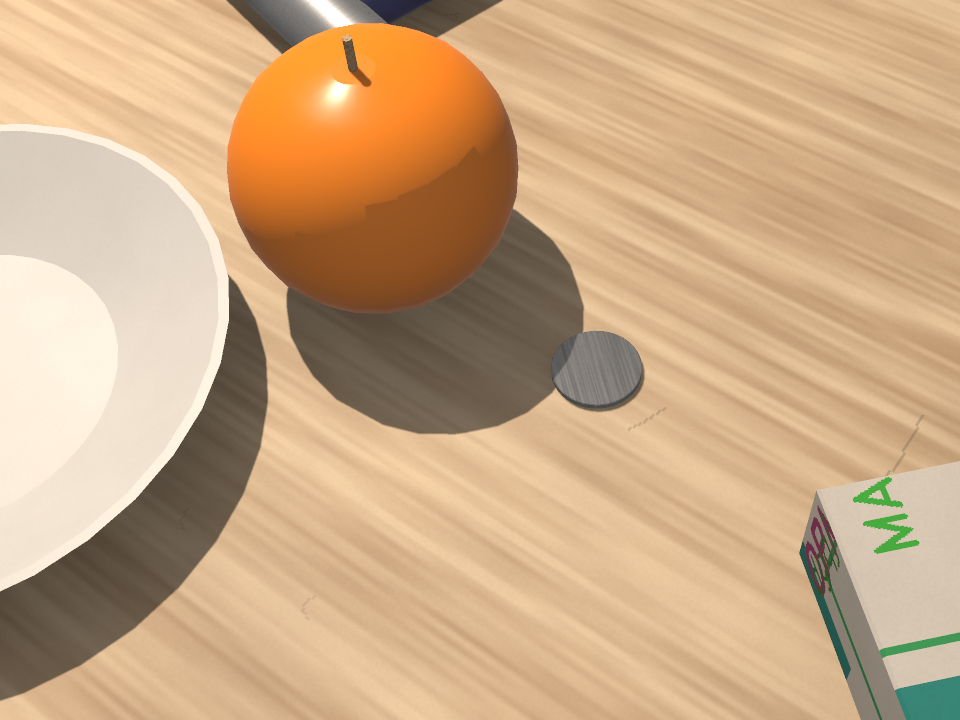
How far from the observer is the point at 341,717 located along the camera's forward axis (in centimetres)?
30.9

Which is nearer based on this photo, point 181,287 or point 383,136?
point 383,136

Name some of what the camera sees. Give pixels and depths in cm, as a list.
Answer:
- coin (596, 369): 35.9 cm

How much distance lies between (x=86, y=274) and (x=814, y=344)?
8.45 inches

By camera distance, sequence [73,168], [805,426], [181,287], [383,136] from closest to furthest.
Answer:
1. [383,136]
2. [805,426]
3. [181,287]
4. [73,168]

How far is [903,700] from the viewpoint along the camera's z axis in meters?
0.267

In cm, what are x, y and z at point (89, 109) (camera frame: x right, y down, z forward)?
(-13.2, -8.5, 43.8)

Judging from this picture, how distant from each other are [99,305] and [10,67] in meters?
0.124

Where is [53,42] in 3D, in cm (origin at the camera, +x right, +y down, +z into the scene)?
(-15.2, -11.3, 46.0)

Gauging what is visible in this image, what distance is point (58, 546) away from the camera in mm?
315

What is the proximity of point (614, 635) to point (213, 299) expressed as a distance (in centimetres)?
14.2

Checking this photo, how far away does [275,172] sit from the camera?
1.077 feet

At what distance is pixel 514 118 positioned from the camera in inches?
16.56

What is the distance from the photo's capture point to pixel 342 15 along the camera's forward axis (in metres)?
0.416

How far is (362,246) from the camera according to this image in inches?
12.94

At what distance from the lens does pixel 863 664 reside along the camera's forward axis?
11.32 inches

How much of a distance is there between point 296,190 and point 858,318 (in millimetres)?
161

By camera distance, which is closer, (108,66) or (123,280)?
(123,280)
